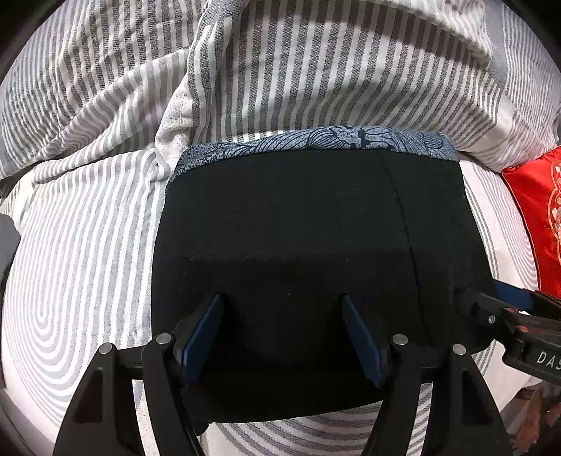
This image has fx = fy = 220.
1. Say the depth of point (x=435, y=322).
9.8 cm.
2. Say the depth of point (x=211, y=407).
9.0 cm.
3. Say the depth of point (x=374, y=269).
11.0 cm.
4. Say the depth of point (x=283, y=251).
11.6 cm.
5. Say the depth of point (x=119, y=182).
18.2 cm.
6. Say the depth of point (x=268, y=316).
10.7 cm.
